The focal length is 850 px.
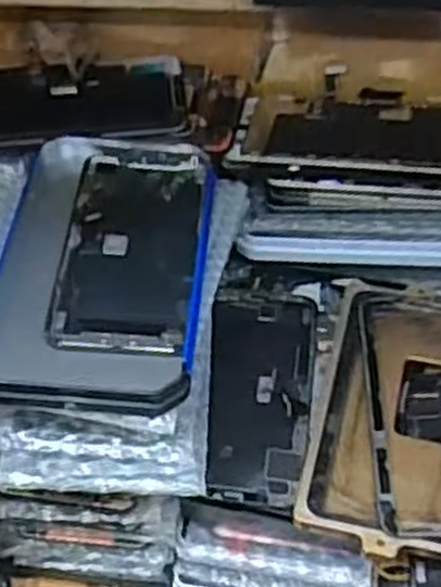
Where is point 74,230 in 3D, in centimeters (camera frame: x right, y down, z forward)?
(-7.2, -2.9, 43.0)

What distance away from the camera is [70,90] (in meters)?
0.511

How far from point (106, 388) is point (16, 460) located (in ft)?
0.185

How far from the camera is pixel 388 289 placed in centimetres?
49.0

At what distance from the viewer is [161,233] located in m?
0.434

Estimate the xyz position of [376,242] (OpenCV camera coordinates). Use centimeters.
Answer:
(9.1, -2.8, 50.3)

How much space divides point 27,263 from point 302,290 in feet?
0.545

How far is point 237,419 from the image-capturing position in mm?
434

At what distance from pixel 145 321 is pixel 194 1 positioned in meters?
0.167

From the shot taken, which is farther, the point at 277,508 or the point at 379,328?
the point at 379,328

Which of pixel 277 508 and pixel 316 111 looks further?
pixel 316 111

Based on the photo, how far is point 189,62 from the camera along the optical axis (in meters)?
0.524

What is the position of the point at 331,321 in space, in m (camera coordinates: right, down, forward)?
(0.063, 0.017, 0.484)

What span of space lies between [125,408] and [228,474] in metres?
0.083

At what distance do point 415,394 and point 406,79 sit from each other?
19.2cm

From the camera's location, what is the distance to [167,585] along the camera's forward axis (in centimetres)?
42.0

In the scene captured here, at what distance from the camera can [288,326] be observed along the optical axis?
476 millimetres

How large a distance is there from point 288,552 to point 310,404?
0.264 ft

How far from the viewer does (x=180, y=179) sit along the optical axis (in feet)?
1.513

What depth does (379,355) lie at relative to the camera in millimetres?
467
